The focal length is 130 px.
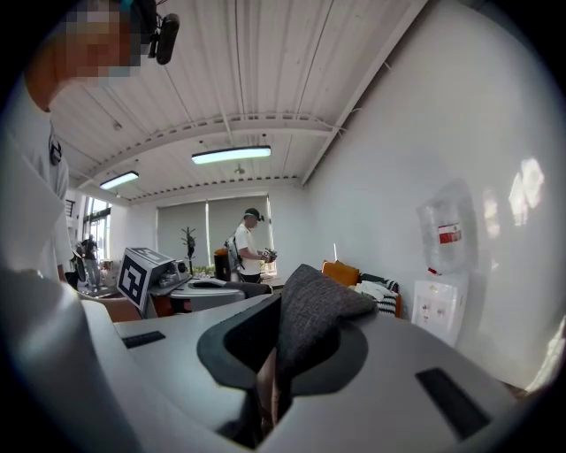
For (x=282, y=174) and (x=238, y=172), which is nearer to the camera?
(x=238, y=172)

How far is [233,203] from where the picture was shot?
3411mm

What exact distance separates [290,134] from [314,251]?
2566 millimetres

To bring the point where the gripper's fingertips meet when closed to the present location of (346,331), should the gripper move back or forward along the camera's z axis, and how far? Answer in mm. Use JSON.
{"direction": "back", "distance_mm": 45}

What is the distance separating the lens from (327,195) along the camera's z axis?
2438 mm

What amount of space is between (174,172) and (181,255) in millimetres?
2119

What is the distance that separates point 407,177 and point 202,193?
13.136 ft

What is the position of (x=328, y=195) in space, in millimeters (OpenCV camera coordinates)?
(792, -631, 2398)

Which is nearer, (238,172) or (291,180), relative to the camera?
(238,172)

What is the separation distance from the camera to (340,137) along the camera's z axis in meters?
1.75

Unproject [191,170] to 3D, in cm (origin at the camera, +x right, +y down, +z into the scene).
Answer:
(-200.1, -123.6, 234.4)

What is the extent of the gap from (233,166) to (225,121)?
139.4 centimetres

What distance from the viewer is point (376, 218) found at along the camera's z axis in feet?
4.33

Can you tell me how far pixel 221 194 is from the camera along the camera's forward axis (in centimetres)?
328.1

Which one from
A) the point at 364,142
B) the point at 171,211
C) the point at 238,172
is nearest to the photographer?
the point at 364,142

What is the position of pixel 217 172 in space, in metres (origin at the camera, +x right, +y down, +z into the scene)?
(-1.538, -1.263, 2.650)

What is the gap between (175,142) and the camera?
4.327ft

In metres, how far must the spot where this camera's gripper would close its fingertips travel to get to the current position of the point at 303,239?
3.22

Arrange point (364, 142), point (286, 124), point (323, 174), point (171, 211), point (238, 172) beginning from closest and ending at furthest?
1. point (364, 142)
2. point (286, 124)
3. point (238, 172)
4. point (323, 174)
5. point (171, 211)

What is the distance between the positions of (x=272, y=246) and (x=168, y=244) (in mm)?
2978

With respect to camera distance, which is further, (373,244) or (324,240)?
(324,240)

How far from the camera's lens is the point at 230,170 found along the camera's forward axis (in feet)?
8.76

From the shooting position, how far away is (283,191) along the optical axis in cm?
343.4

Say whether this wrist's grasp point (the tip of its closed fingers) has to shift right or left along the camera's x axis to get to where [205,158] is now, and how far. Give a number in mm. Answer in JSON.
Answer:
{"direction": "left", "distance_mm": 1139}

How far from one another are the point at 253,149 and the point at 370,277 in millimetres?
2214

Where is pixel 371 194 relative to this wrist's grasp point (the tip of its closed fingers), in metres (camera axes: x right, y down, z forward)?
(0.983, -0.448, 1.241)

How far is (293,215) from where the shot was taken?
337.3cm
